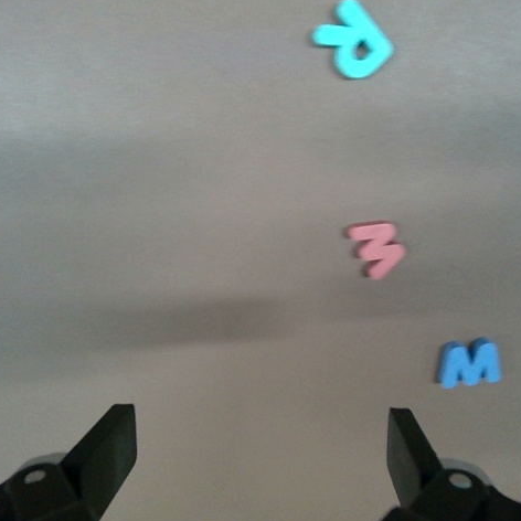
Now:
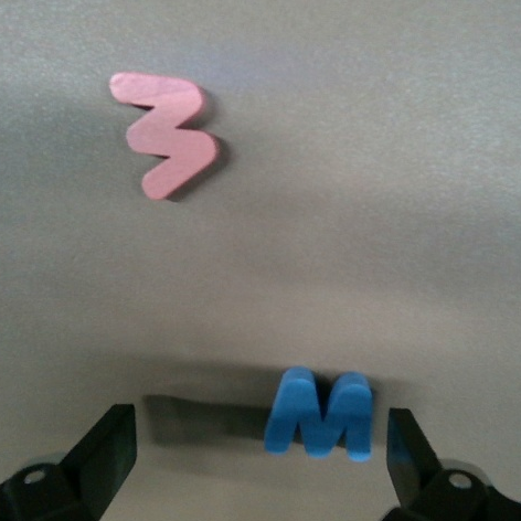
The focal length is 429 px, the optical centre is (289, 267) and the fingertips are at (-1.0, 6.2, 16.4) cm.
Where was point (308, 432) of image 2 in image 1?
[465, 374]
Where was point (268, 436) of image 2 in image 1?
[446, 380]
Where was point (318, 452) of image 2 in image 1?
[471, 382]
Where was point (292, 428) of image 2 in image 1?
[457, 373]
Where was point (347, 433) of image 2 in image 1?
[486, 370]
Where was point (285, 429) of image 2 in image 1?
[454, 375]
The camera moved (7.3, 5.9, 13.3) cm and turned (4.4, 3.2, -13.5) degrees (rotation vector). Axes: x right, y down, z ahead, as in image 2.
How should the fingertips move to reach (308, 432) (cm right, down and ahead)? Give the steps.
Match in image 1: (465, 374)
Lens distortion: small
With the camera's turn undone = (465, 374) rotated by (-4.4, -3.2, 13.5) degrees = (408, 443)
Disparity in x = 408 - 308 = 100 px
Pixels from centre = 408 - 289 = 119 px
Depth = (focal length * move right - pixels from centre * move ahead) / disparity = (429 * 7.3 - 119 * 13.3) / 100 = (3131.7 - 1582.7) / 100 = 1549 / 100 = 15.5 cm
Right of the camera = (x - centre x) * depth / focal length = (308 - 289) * 15.5 / 429 = 0.7 cm
Down from the camera = (y - centre y) * depth / focal length = (432 - 267) * 15.5 / 429 = 6.0 cm
From the fingertips = (right, down, depth) - fingertips = (0.7, 6.0, 15.5) - (-1.0, 6.2, 16.4) = (1.7, -0.2, -0.9) cm
Between the fingers? yes
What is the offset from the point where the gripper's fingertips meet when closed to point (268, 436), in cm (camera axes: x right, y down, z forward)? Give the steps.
Match in image 1: (446, 380)
Lens distortion: small
With the camera's turn undone = (446, 380) rotated by (-4.4, -3.2, 13.5) degrees = (389, 445)
Disparity in x = 389 - 268 = 121 px
Pixels from centre = 389 - 289 = 100 px
Depth = (focal length * move right - pixels from centre * move ahead) / disparity = (429 * 7.3 - 100 * 13.3) / 121 = (3131.7 - 1330) / 121 = 1801.7 / 121 = 14.9 cm
Right of the camera = (x - centre x) * depth / focal length = (268 - 289) * 14.9 / 429 = -0.7 cm
Down from the camera = (y - centre y) * depth / focal length = (436 - 267) * 14.9 / 429 = 5.9 cm
From the fingertips = (right, down, depth) - fingertips = (-0.7, 5.9, 14.9) - (-1.0, 6.2, 16.4) = (0.3, -0.3, -1.5) cm
Between the fingers? yes
